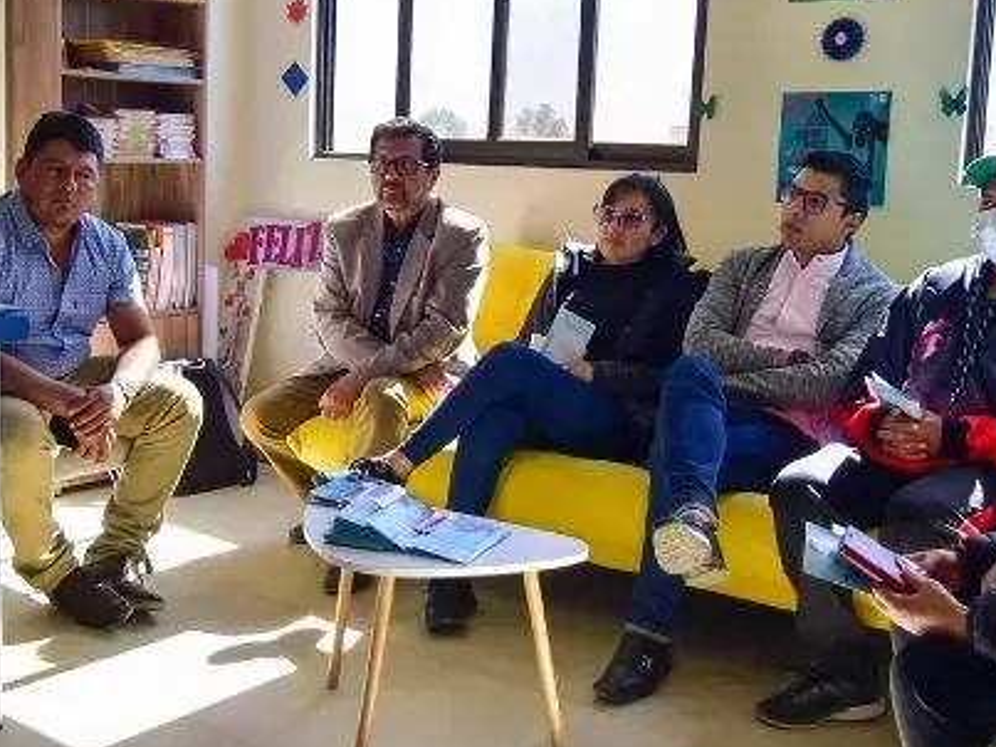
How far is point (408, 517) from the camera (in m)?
2.416
